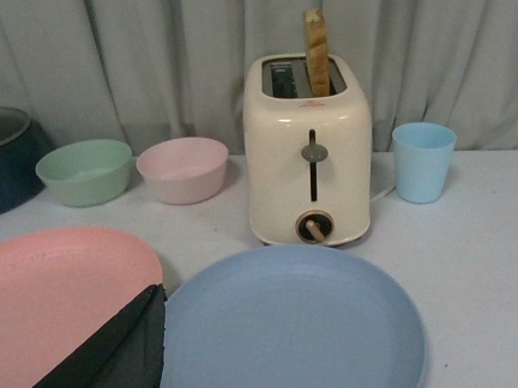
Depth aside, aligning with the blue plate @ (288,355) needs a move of 0.8 inches to the left and 10.2 inches down.
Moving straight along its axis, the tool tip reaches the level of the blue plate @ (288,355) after 7.8 inches.
